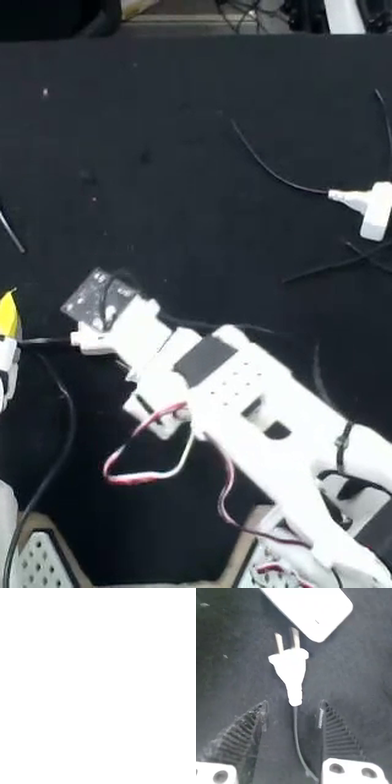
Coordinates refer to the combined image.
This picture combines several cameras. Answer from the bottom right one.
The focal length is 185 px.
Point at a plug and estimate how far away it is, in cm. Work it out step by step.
Location: (291, 667)
Edge pixels: (277, 674), (306, 660)
Size in the image = √((306 - 277)² + (674 - 660)²) = 32 px
Actual size ≈ 2.2 cm
Distance from the camera = focal length × actual size / size in the image = 185 × 2.2 / 32 = 12.7 cm
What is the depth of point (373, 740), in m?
0.146
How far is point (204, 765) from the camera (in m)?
0.074
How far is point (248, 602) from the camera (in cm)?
12.0
